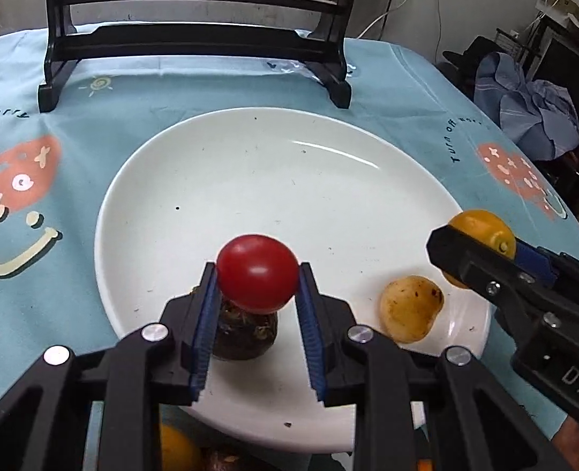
Q1. Calculate the distance from the blue patterned cloth at (5, 266) to the white plate at (310, 169).
Options: 9.6 inches | 2.7 inches | 5.1 inches | 1.4 inches
A1. 9.6 inches

Q2. Find which of the white plate at (310, 169) and the blue patterned cloth at (5, 266) lies farther from the camera.
Options: the white plate | the blue patterned cloth
A2. the white plate

Q3. I'd like the distance from the camera to the spot at pixel (183, 249).
Options: 7.7 inches | 15.3 inches
A3. 7.7 inches

Q4. Depth check: is the spotted yellow fruit at (412, 307) in front of the spot at pixel (274, 93) from the camera's point of view?
Options: Yes | No
A4. Yes

Q5. Where along the depth axis is the red tomato at (257, 274), counting from the camera?
Options: 4.3 inches | 7.2 inches
A5. 4.3 inches

Q6. Camera-wise, the spot at pixel (364, 34) or the spot at pixel (340, 460), which is closer?
Options: the spot at pixel (364, 34) | the spot at pixel (340, 460)
A6. the spot at pixel (340, 460)

Q7. Which is the far one, the spot at pixel (197, 88) or the spot at pixel (435, 4)?
Options: the spot at pixel (435, 4) | the spot at pixel (197, 88)
A7. the spot at pixel (435, 4)

